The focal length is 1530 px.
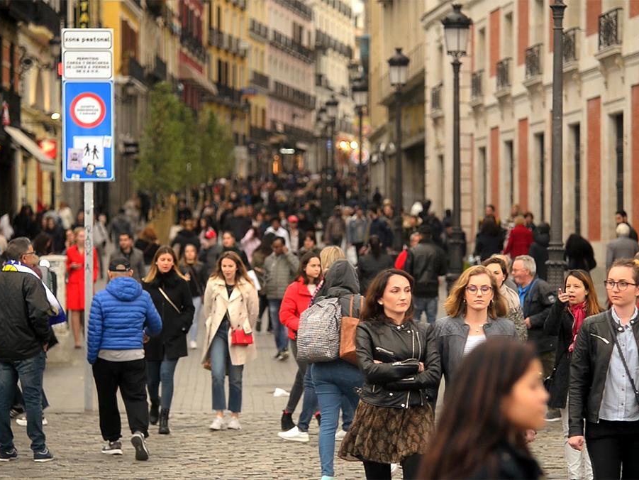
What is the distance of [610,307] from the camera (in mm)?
8023

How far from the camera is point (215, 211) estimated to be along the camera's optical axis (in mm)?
49581

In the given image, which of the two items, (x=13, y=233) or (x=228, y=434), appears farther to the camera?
(x=13, y=233)

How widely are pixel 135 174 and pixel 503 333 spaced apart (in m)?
46.7

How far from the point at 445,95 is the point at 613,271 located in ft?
122

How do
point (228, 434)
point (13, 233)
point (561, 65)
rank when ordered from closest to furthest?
point (228, 434), point (561, 65), point (13, 233)

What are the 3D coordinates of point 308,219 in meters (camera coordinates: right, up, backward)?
(-0.27, 0.49, -37.00)

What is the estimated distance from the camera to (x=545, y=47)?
32818 mm

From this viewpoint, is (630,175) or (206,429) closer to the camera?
(206,429)

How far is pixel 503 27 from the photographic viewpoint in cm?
3732

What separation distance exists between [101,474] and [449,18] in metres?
14.4

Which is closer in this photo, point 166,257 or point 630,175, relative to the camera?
point 166,257

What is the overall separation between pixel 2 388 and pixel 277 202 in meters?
43.5

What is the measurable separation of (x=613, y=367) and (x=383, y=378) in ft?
4.04

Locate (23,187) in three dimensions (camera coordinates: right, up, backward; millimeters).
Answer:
(-8915, 1589, -46079)

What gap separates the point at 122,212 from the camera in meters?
38.7

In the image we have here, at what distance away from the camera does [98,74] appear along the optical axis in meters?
15.0

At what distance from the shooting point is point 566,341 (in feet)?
33.7

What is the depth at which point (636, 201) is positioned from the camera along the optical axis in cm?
2689

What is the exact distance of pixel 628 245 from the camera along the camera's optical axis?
18.2m

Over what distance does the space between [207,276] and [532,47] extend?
14.6 m

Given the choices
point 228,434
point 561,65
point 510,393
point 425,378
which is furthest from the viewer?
point 561,65

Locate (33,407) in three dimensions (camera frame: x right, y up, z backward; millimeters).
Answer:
(-2158, -1261, -11566)
